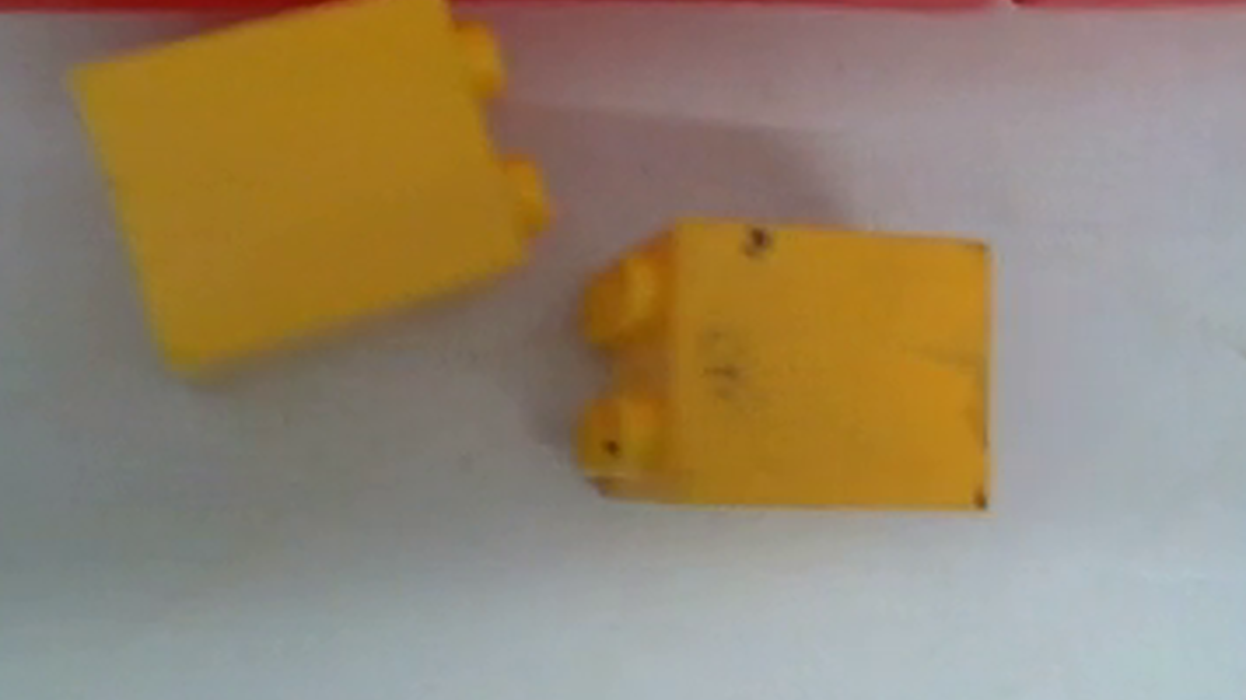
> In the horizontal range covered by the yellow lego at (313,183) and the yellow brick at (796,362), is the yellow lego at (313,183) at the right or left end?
left
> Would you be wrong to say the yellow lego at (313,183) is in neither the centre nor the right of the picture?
no
